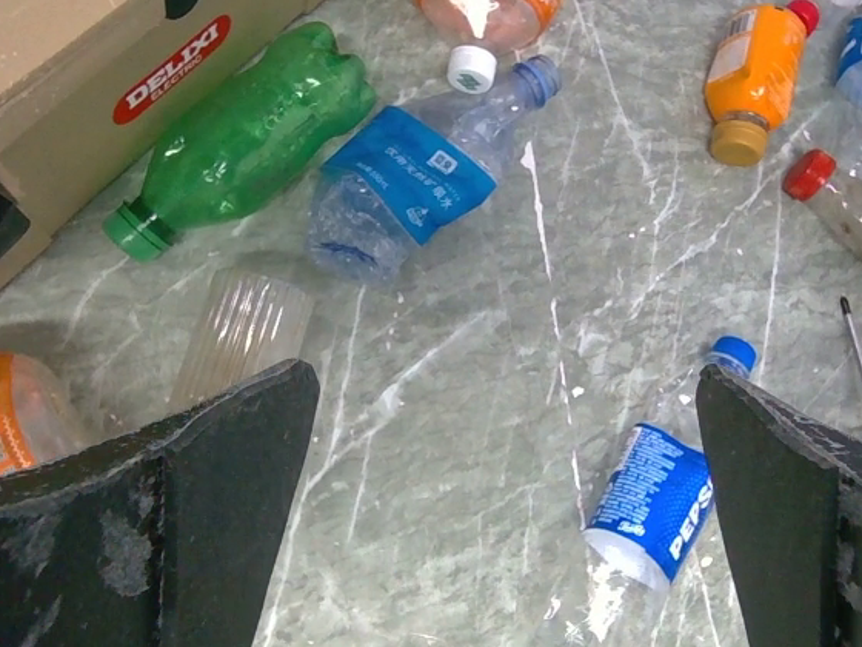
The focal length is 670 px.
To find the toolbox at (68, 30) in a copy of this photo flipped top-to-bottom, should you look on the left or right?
Left.
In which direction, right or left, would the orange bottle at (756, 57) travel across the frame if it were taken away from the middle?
Right.
